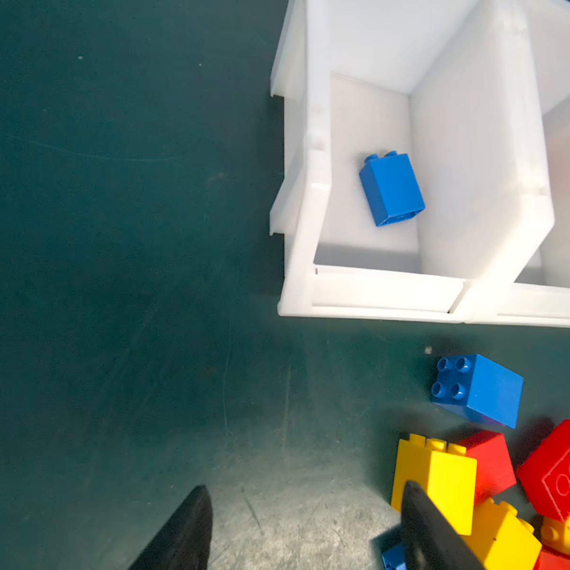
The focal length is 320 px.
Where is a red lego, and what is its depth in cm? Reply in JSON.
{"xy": [559, 473], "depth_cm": 21.7}
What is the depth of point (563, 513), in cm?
21.2
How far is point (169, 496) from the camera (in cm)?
16.1
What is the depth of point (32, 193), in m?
0.162
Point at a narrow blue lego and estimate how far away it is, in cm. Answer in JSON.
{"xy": [477, 388], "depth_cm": 19.2}
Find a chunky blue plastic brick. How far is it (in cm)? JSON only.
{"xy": [388, 176], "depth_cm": 21.0}
